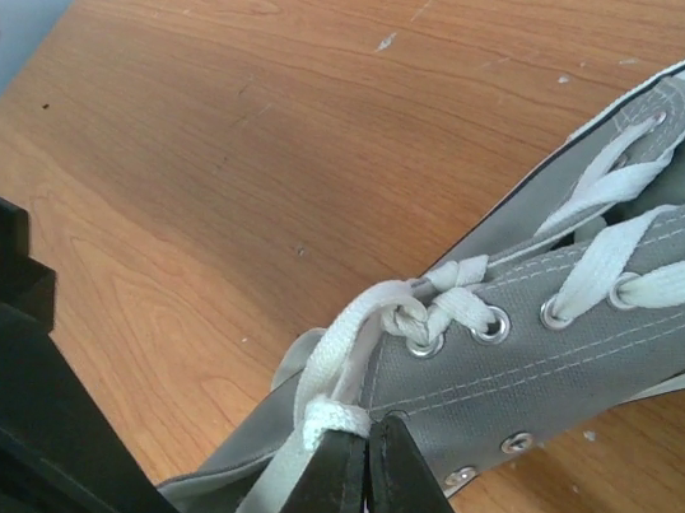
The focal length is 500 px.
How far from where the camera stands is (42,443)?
8.9cm

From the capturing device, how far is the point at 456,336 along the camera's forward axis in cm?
11.9

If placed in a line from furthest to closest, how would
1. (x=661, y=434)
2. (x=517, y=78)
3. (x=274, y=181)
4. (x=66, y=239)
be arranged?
1. (x=66, y=239)
2. (x=274, y=181)
3. (x=517, y=78)
4. (x=661, y=434)

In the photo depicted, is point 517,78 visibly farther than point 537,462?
Yes

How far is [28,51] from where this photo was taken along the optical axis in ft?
1.821

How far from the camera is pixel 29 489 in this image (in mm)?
90

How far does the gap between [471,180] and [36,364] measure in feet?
0.547

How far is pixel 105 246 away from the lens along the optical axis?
0.323 m

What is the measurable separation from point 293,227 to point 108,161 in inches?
7.53

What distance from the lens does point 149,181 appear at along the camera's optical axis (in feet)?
1.073

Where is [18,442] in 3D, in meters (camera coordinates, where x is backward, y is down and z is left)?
(-0.087, 0.032, 0.056)

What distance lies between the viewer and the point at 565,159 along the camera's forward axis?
15.9 cm

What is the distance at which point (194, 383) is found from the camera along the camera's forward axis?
242 mm

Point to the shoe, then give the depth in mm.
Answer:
(577,344), 116 mm

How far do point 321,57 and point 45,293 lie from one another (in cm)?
20.9

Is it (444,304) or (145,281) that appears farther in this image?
(145,281)

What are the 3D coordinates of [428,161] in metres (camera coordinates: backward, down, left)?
(-0.223, -0.043, -0.038)

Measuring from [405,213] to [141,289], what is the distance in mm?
163
